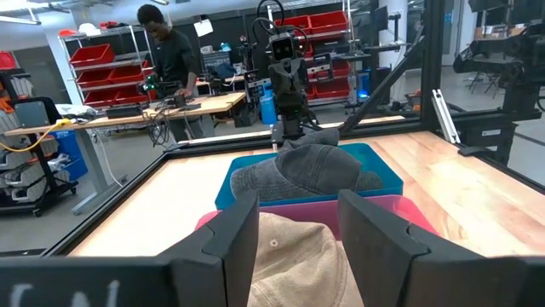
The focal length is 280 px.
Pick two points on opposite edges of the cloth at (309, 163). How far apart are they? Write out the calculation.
True span ≈ 19.8 cm
Opposite edges: (233, 172), (355, 159)
Apparent span = √((355 − 233)² + (172 − 159)²) = 123 px
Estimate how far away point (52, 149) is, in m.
3.003
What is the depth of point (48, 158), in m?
3.004
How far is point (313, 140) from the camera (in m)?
0.465
